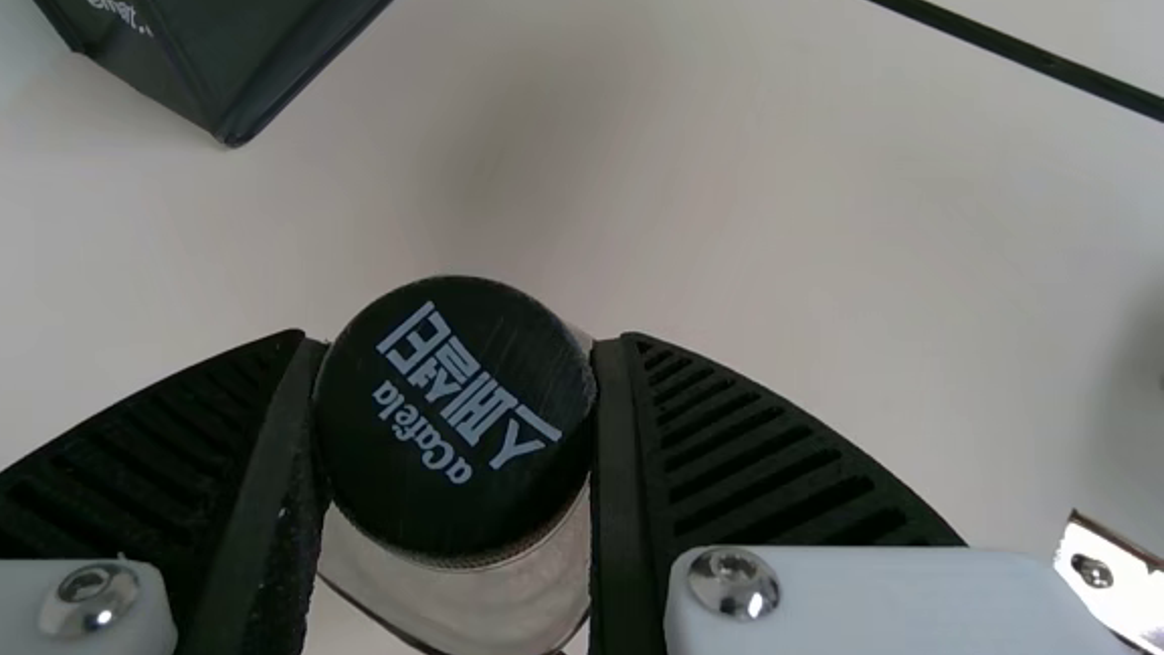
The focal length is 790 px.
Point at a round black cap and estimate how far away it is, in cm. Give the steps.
Location: (457, 393)
Opposite edges: (442, 560), (464, 278)
Size in the image = sqrt((464 - 442)^2 + (560 - 278)^2) = 283 px
Real size ≈ 3.9 cm
Depth = focal length * real size / size in the image = 790 * 3.9 / 283 = 10.9 cm
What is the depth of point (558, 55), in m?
0.434
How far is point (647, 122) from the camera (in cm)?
41.4
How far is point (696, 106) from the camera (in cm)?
41.7
